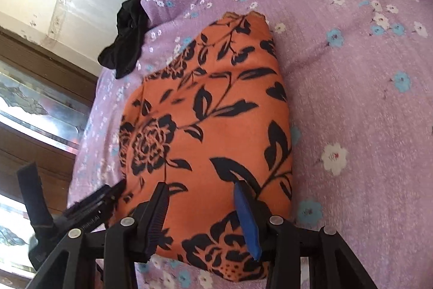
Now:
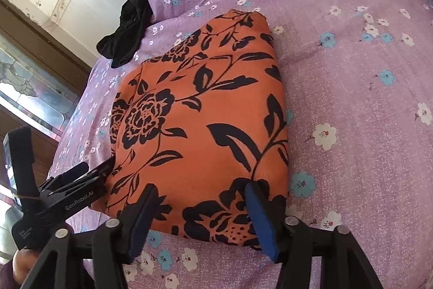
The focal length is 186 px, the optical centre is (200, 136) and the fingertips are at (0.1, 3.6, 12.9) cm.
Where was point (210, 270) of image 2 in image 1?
out of view
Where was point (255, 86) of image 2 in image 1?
[256, 112]
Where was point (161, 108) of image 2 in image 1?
[164, 135]
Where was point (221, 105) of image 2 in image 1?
[222, 136]
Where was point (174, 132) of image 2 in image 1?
[178, 164]
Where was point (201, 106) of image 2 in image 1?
[203, 135]
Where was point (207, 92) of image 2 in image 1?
[208, 119]
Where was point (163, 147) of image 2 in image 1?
[169, 179]
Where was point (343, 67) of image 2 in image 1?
[354, 71]
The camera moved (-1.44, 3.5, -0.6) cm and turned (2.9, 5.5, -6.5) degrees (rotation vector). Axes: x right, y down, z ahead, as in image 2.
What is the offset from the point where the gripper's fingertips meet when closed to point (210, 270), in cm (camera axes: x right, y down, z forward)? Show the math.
Same point in image 1: out of view, so can't triangulate
Depth ≈ 12.3 cm
Right of the camera ≈ 0.9 cm
Down from the camera ≈ 10.9 cm
Offset = (right, down, depth) - fingertips = (0.9, 10.9, 12.3) - (0.1, 3.6, 12.9) = (0.8, 7.3, -0.6) cm
Between the fingers? no
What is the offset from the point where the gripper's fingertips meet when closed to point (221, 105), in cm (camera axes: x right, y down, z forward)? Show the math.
Same point in image 1: (222, 136)
Lens distortion: small
With the camera's turn undone = (222, 136) rotated by (-2.9, -5.5, 6.5) degrees = (203, 147)
Parallax in y = 147 - 105 = 42 px
Pixels from centre = 147 - 136 = 11 px
Depth = (focal length × move down - pixels from centre × move ahead) / parallax = (186 × 3.5 - 11 × (-0.6)) / 42 = (651 - (-6.6)) / 42 = 657.6 / 42 = 15.7 cm
Right of the camera = (x - centre x) × depth / focal length = (221 - 200) × 15.7 / 186 = 1.8 cm
Down from the camera = (y - centre y) × depth / focal length = (105 - 136) × 15.7 / 186 = -2.6 cm
Offset = (right, down, depth) - fingertips = (1.8, -2.6, 15.7) - (0.1, 3.6, 12.9) = (1.7, -6.2, 2.8) cm
Between the fingers? no
